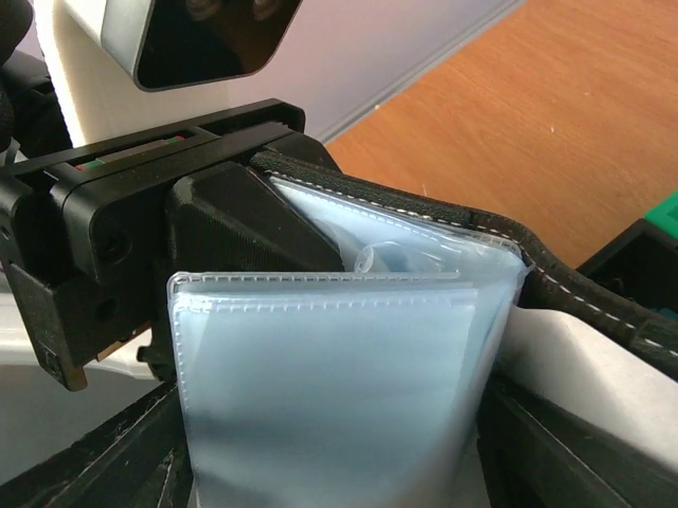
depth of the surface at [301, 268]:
9.2 cm
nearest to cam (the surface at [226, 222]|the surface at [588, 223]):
the surface at [226, 222]
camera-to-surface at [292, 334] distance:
7.0 cm
